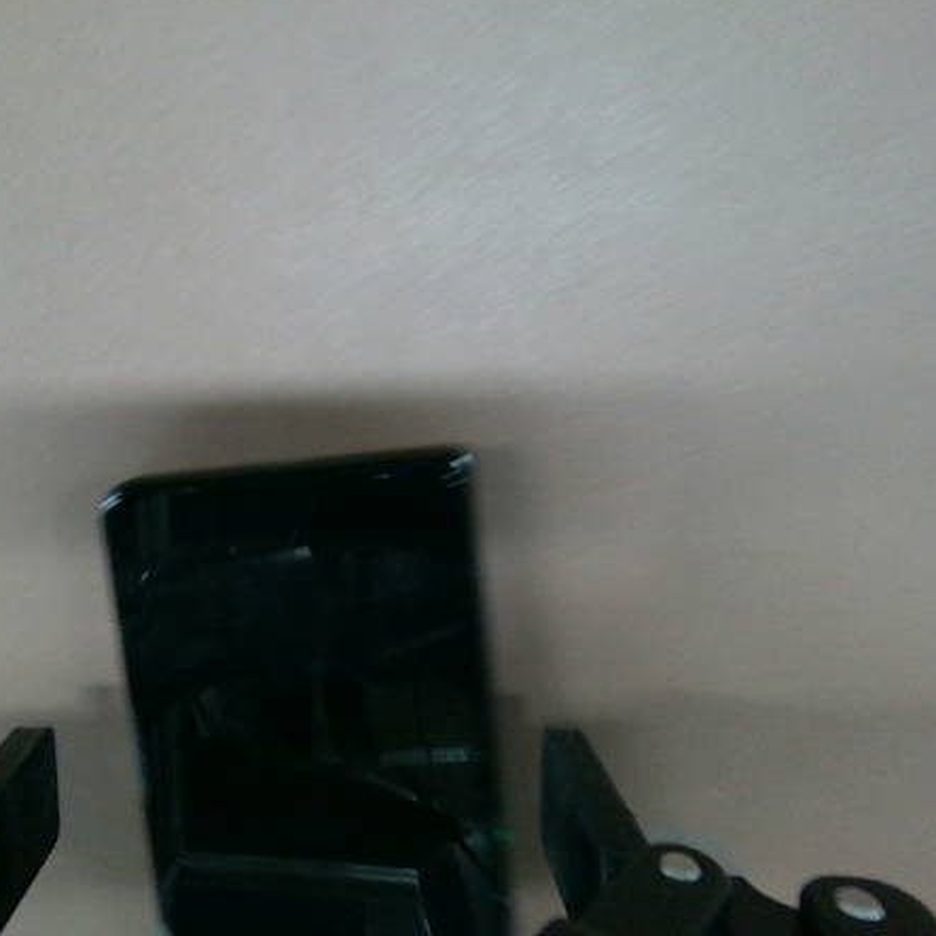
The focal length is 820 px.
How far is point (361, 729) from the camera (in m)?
0.156
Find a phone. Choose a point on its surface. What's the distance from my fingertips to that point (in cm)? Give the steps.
Where the fingertips would meet: at (300, 747), depth ~ 16.4 cm
Phone: at (306, 640), depth ~ 15.5 cm
Forward = object depth - fingertip depth = 15.5 - 16.4 = -0.9 cm
Right of the fingertips ~ 0.2 cm
Down from the fingertips ~ -2.4 cm
Straight-line distance = sqrt(forward**2 + right**2 + down**2) = sqrt((-0.9)**2 + 0.2**2 + (-2.4)**2) = 2.6 cm
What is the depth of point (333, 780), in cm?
15.8
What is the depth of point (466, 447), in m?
0.157
